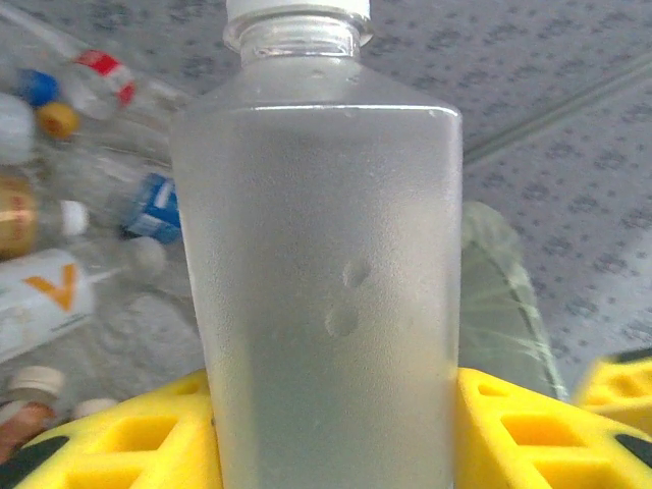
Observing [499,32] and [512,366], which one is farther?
[499,32]

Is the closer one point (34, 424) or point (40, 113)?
point (34, 424)

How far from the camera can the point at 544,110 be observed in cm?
75.8

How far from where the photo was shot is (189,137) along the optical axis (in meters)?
0.064

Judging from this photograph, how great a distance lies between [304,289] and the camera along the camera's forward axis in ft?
0.216

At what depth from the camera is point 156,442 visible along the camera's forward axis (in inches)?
2.81

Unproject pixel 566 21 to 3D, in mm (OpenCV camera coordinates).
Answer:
(348, -329, 582)

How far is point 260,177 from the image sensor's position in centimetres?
6.2

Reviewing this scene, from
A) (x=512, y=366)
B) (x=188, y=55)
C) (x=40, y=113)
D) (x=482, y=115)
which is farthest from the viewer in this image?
(x=482, y=115)

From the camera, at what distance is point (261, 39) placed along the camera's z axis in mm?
78

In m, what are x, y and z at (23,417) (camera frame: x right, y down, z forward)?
(-0.209, 0.117, 0.269)

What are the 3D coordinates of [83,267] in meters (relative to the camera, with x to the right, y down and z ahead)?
(-0.192, 0.017, 0.307)

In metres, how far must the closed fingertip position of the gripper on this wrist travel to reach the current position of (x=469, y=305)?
0.360

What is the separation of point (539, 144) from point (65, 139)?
0.784 meters

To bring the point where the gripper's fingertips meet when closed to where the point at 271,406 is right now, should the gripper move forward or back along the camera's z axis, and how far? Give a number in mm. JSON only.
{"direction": "back", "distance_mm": 24}

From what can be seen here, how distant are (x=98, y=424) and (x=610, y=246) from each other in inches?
31.62

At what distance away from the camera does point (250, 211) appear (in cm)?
6.3

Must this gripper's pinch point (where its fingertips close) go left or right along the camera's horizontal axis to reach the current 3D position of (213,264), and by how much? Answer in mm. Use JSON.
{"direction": "left", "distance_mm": 21}

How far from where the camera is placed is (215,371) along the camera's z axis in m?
0.071

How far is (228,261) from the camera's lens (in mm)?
65

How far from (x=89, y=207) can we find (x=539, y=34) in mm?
654

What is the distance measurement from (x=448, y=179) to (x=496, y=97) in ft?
2.458

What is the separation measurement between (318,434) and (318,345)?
0.017m

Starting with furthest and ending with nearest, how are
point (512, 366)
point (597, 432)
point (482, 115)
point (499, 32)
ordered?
point (482, 115)
point (499, 32)
point (512, 366)
point (597, 432)

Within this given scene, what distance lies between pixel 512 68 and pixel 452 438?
724 mm

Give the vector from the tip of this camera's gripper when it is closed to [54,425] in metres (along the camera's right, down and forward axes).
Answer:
(-0.219, 0.107, 0.217)

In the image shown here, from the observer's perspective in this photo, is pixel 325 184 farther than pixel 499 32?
No
